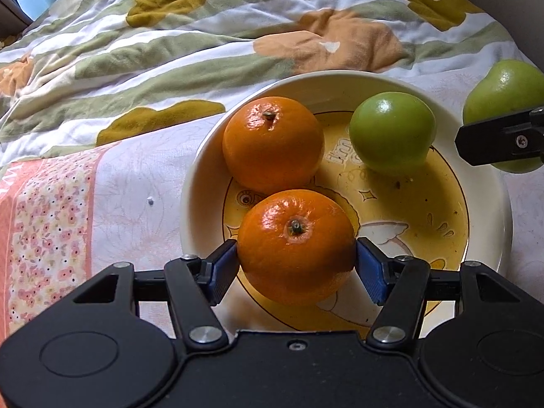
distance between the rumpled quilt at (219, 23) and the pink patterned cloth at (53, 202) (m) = 0.53
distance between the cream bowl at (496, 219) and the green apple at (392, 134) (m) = 0.09
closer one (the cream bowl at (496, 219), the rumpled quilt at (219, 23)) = cream bowl
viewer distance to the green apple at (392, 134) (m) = 0.17
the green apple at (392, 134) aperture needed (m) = 0.05
